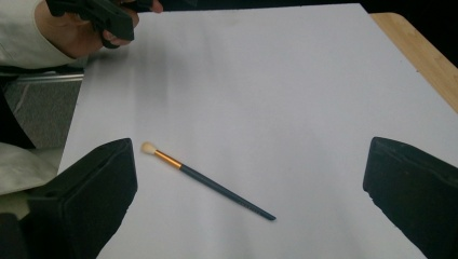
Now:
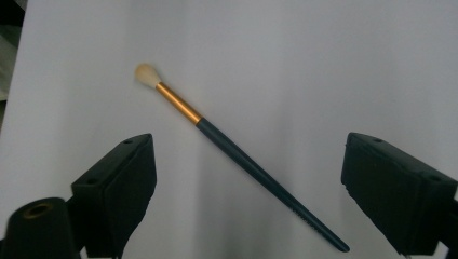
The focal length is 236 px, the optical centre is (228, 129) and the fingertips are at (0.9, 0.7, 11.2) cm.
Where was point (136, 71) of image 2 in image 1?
[142, 146]
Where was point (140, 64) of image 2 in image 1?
[144, 142]
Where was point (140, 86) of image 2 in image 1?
[144, 154]
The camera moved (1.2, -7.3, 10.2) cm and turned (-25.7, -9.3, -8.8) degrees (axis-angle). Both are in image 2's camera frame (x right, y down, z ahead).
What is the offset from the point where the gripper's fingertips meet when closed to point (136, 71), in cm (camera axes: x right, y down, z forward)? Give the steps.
Same point in image 1: (142, 146)
Lens distortion: small
Corrected for the turn = (142, 146) rotated by (25.7, 9.3, 8.8) degrees = (185, 26)
Shift in x = 185 - 136 = 49 px
Pixels from centre = 185 - 228 = -43 px
Depth = (focal length · move right - pixels from centre · move ahead) / shift = (236 · 1.2 - (-43) · 10.2) / 49 = (283.2 - (-438.6)) / 49 = 721.8 / 49 = 14.7 cm
Right of the camera = (x - centre x) · depth / focal length = (136 - 228) · 14.7 / 236 = -5.7 cm
Down from the camera = (y - centre y) · depth / focal length = (71 - 129) · 14.7 / 236 = -3.6 cm
From the fingertips = (right, down, depth) - fingertips = (-5.7, -3.6, 14.7) - (0.9, 0.7, 11.2) = (-6.6, -4.3, 3.5) cm
Between the fingers? no
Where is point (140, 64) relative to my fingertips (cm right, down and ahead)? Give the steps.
Same point in image 1: (144, 142)
Lens distortion: small
Corrected for the turn = (144, 142) rotated by (25.7, 9.3, 8.8) degrees = (188, 22)
Shift in x = 188 - 140 = 48 px
Pixels from centre = 188 - 228 = -40 px
Depth = (focal length · move right - pixels from centre · move ahead) / shift = (236 · 1.2 - (-40) · 10.2) / 48 = (283.2 - (-408)) / 48 = 691.2 / 48 = 14.4 cm
Right of the camera = (x - centre x) · depth / focal length = (140 - 228) · 14.4 / 236 = -5.4 cm
Down from the camera = (y - centre y) · depth / focal length = (64 - 129) · 14.4 / 236 = -4.0 cm
From the fingertips = (right, down, depth) - fingertips = (-5.4, -4.0, 14.4) - (0.9, 0.7, 11.2) = (-6.3, -4.7, 3.2) cm
Between the fingers? no
